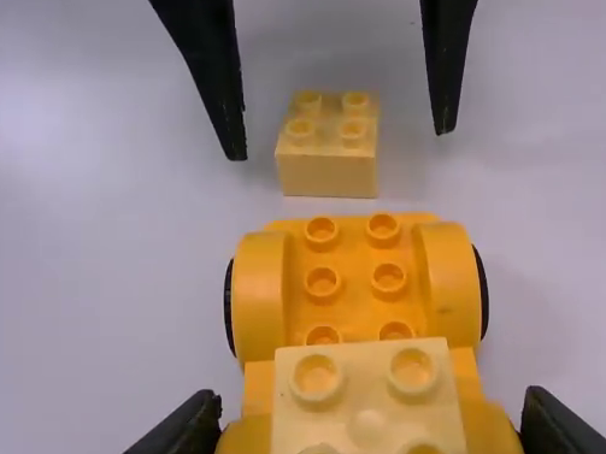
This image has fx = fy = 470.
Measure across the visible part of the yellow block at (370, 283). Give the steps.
Real size ≈ 5.5 cm
Edges: (232, 295), (477, 275)
Apparent size = √((477 − 232)² + (295 − 275)²) = 246 px
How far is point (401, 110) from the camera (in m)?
0.193
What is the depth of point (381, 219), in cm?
12.9
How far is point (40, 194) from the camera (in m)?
0.167
